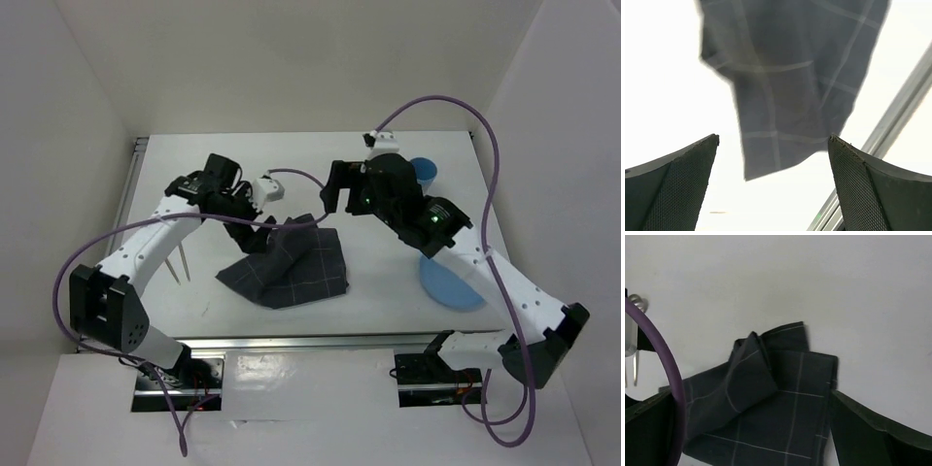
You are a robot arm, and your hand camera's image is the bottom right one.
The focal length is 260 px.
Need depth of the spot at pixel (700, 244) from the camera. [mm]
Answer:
578mm
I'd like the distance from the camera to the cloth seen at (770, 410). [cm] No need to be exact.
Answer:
43cm
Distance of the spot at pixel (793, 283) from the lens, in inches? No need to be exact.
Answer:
19in
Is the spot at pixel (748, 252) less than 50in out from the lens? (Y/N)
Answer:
Y
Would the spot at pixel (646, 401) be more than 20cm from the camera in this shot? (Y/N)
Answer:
N
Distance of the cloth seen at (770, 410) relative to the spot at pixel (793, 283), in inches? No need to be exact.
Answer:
9in
